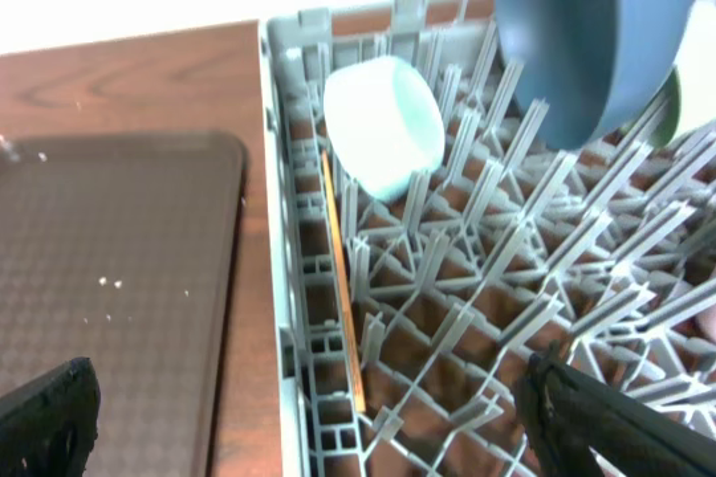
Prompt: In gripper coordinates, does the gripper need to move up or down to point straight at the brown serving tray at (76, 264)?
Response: down

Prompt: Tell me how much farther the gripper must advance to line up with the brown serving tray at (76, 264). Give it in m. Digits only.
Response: 0.279

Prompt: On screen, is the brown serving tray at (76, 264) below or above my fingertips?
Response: above

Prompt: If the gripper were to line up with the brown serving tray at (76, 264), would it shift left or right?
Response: left

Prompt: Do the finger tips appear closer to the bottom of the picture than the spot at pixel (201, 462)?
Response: no

